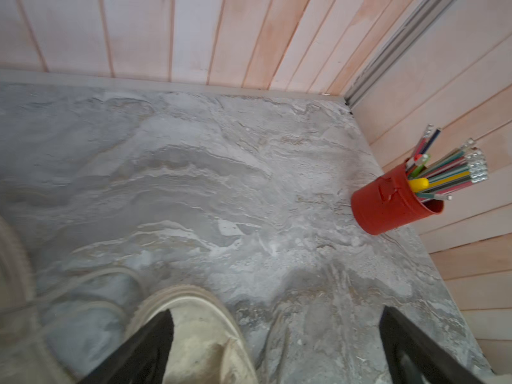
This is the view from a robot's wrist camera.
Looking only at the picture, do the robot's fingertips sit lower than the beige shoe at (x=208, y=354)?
no
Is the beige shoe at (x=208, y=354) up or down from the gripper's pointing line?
down
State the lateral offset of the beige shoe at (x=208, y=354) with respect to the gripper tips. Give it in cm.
left 5.7
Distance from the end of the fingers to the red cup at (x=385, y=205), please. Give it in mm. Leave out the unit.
318
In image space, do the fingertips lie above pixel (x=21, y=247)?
no
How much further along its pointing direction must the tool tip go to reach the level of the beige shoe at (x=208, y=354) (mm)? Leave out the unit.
44
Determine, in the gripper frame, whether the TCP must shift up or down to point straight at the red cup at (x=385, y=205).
down
